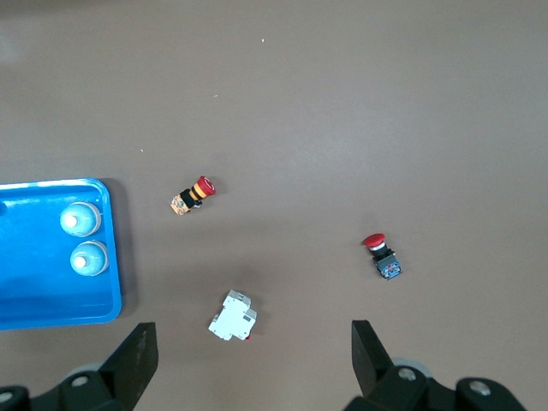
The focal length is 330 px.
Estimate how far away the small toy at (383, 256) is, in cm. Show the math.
Actual size ~ 8.3 cm
Opposite edges: (372, 235), (394, 277)
Apparent size = sqrt((394 - 372)**2 + (277 - 235)**2) = 47 px
Depth = focal length * actual size / apparent size = 330 * 8.3 / 47 = 58.3 cm
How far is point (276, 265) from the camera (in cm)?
61.6
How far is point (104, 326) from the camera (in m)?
0.63
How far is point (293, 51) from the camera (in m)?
0.58
